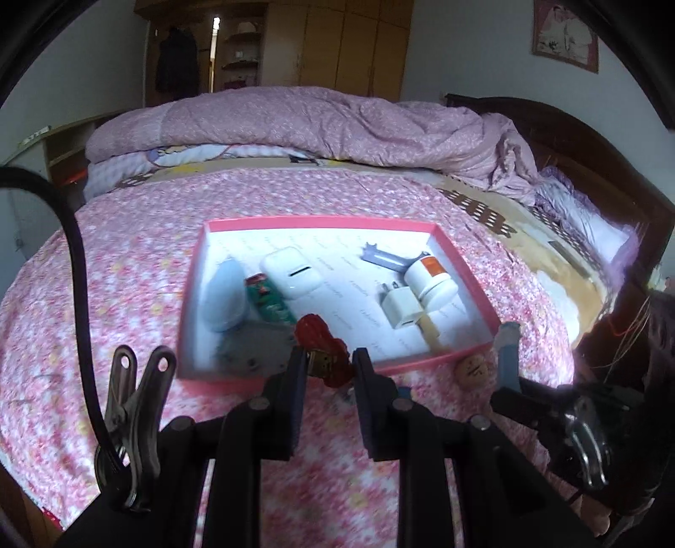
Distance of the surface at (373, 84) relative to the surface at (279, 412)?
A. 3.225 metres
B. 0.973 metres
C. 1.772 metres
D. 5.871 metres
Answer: A
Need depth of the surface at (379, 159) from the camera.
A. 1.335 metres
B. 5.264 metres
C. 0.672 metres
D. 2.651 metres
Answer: C
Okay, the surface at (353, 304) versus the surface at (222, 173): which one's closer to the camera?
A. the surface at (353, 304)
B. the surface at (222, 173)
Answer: A
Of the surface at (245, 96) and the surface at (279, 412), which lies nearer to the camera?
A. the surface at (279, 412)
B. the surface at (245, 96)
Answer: A
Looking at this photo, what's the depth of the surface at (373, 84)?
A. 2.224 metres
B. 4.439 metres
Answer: A
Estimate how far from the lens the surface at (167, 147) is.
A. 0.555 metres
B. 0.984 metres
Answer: A
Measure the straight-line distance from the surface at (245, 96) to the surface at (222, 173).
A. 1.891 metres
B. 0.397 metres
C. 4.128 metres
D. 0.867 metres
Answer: B
